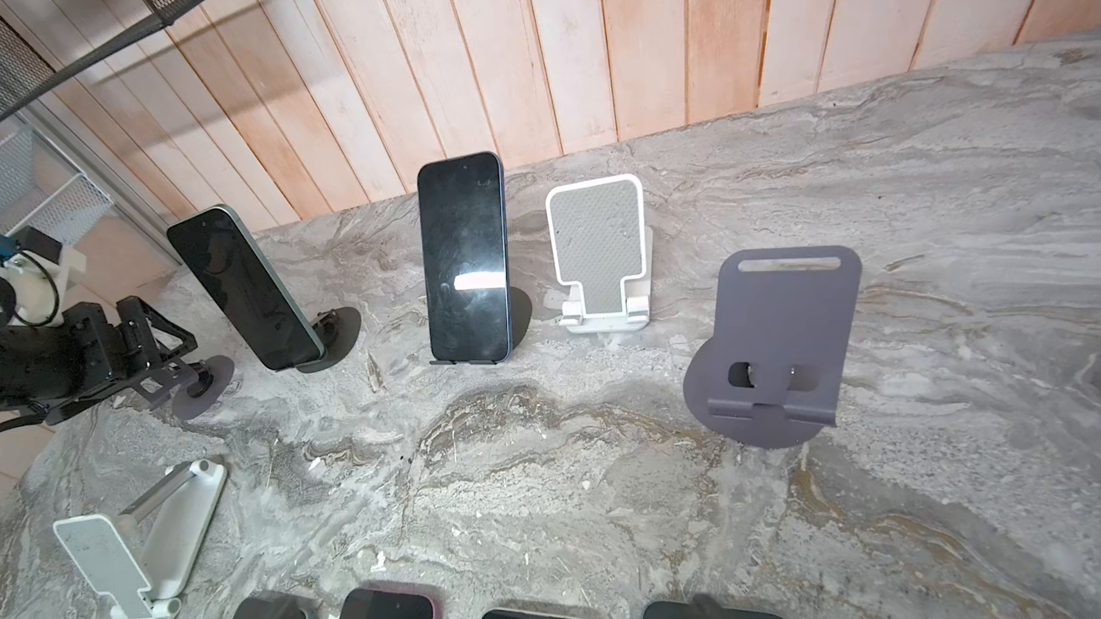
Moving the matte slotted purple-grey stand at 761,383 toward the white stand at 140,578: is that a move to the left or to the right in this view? Left.
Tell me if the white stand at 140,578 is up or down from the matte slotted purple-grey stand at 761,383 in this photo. Down.
